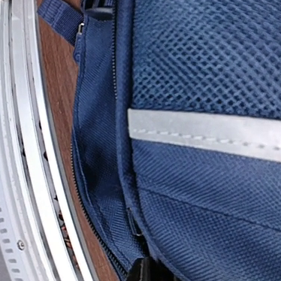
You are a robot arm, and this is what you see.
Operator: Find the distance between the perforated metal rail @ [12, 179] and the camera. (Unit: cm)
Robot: About 22.9 cm.
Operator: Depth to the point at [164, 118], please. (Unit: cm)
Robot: 6.9 cm from the camera.
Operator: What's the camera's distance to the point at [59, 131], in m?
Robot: Estimated at 0.202 m.
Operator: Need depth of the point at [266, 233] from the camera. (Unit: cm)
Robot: The camera is 5.4 cm from the point at [266, 233].
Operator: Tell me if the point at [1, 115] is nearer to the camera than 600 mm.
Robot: Yes
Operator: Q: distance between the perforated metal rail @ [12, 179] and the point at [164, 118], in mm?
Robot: 213 mm
